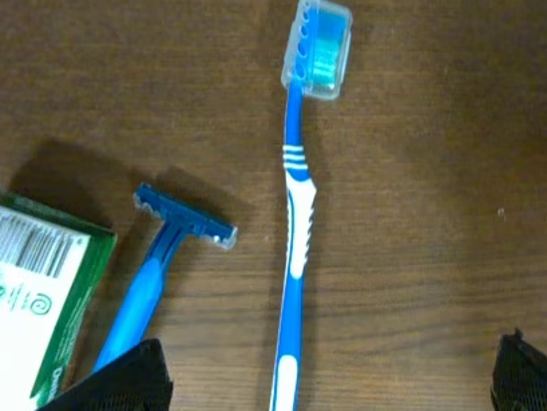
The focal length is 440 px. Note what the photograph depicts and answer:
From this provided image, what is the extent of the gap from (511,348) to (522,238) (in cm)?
10.3

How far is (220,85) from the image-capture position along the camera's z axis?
185 mm

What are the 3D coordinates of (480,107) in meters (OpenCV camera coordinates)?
(0.086, -0.041, 0.170)

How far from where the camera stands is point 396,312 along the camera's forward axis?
17.3cm

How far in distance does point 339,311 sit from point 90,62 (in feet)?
0.480

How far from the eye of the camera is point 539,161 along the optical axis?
0.166 metres

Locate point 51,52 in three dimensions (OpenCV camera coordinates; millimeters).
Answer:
(-92, -64, 195)

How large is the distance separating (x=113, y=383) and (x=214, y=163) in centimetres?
11.7

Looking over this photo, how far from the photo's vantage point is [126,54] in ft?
0.626

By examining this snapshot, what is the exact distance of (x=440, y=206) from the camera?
17.1 cm

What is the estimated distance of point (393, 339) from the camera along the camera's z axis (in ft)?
0.567

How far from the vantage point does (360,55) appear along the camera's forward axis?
177 mm

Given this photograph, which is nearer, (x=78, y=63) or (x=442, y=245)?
(x=442, y=245)

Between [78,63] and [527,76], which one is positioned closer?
[527,76]

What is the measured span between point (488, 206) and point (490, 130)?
0.032 meters

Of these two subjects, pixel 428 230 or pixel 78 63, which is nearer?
pixel 428 230

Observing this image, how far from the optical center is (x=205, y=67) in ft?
0.610

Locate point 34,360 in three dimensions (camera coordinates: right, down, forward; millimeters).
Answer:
(-82, 54, 163)

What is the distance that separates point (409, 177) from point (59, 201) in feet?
0.478

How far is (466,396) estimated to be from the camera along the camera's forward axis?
6.63 inches

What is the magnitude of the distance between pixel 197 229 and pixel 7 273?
64 millimetres
